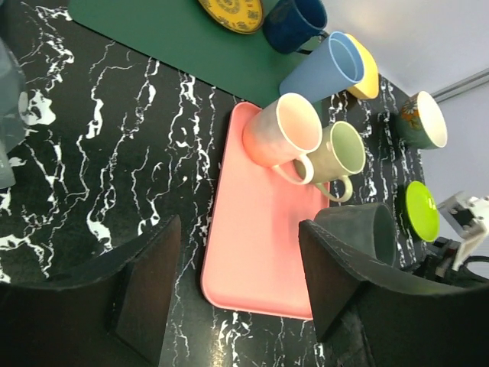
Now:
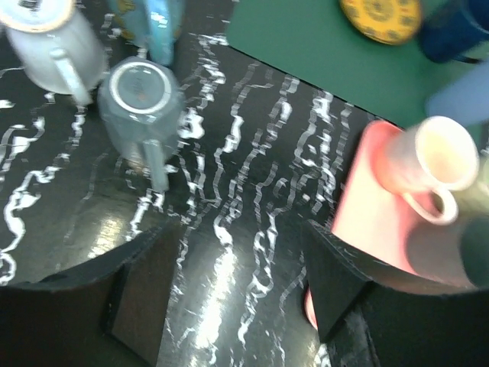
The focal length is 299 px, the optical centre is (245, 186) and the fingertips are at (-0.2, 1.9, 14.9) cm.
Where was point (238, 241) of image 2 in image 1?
[118, 234]
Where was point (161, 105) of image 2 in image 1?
out of view
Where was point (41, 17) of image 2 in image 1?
out of view
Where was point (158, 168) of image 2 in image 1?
[1, 162]
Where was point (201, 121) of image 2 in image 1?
[50, 104]
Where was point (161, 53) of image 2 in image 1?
out of view
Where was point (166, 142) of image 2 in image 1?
[4, 130]
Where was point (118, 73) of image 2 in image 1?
out of view
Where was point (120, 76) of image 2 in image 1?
out of view
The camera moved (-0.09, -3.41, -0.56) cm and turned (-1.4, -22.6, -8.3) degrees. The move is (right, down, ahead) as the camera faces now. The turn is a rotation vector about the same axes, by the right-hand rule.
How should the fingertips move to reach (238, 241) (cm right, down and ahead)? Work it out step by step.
Match in image 1: (118, 234)
Lens distortion: small
Without the rotation = (118, 234) rotated by (1.4, 22.6, 8.3) degrees = (238, 214)
Disparity in y = 214 − 241 = -27 px
Pixels from centre = 214 − 186 = 28 px
Depth = (focal length × move down − pixels from centre × move ahead) ÷ disparity = (299 × (-3.41) − 28 × (-0.56)) ÷ (-27) = (-1019.59 − (-15.68)) ÷ (-27) = -1003.91 ÷ (-27) = 37.2 cm
Right of the camera = (x − centre x) × depth ÷ focal length = (238 − 245) × 37.2 ÷ 299 = -0.9 cm
Down from the camera = (y − centre y) × depth ÷ focal length = (241 − 186) × 37.2 ÷ 299 = 6.8 cm
Offset = (right, down, depth) − fingertips = (-0.9, 6.8, 37.2) − (-0.2, 1.9, 14.9) = (-0.7, 4.9, 22.3) cm
Is that point where the fingertips would close? no
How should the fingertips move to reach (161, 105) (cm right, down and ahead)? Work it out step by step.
Match in image 1: out of view, so can't triangulate
Estimated depth ≈ 25.2 cm
Right of the camera = (x − centre x) × depth ÷ focal length = (161 − 245) × 25.2 ÷ 299 = -7.1 cm
Down from the camera = (y − centre y) × depth ÷ focal length = (105 − 186) × 25.2 ÷ 299 = -6.8 cm
Offset = (right, down, depth) − fingertips = (-7.1, -6.8, 25.2) − (-0.2, 1.9, 14.9) = (-6.9, -8.7, 10.3) cm
Is that point where the fingertips would close? no
